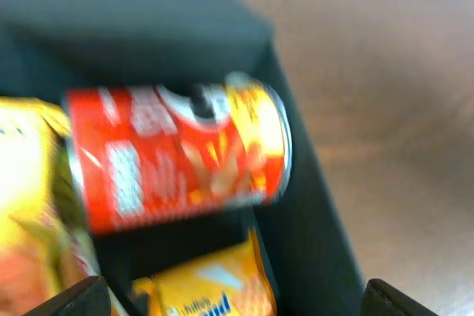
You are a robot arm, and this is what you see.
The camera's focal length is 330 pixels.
Left or right of the claw is the can? Tell me briefly. -> Left!
how much to move the arm left or right and up or down so it lines up with the yellow snack packet seen at column 212, row 300
Answer in a sentence. -> Move 1.0 centimetres to the left and 5.3 centimetres down to align with the yellow snack packet seen at column 212, row 300.
would 2.6 centimetres of forward travel leave the gripper short of the can -> Yes
Depth reading at the yellow snack packet seen at column 212, row 300? Tell me briefly. -> Around 16.2 centimetres.
